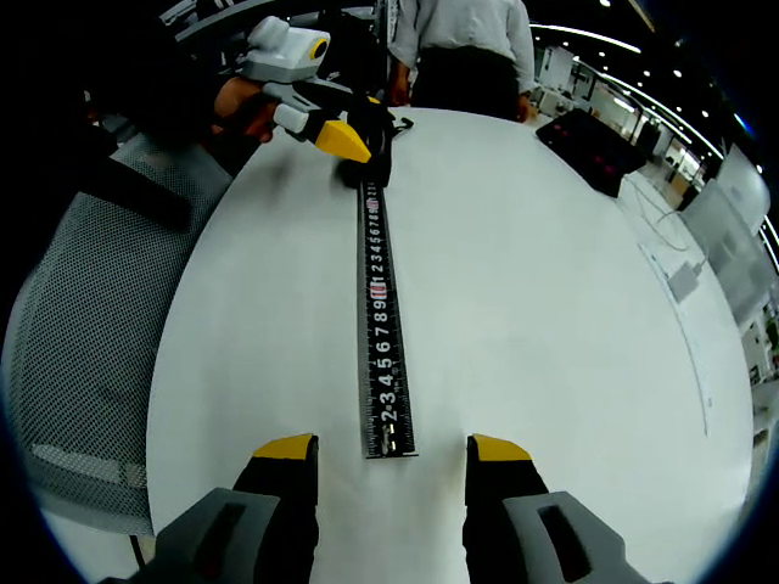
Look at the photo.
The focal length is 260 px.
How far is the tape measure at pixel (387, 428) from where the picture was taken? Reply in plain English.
0.122 meters from the camera.

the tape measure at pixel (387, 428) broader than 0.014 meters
yes

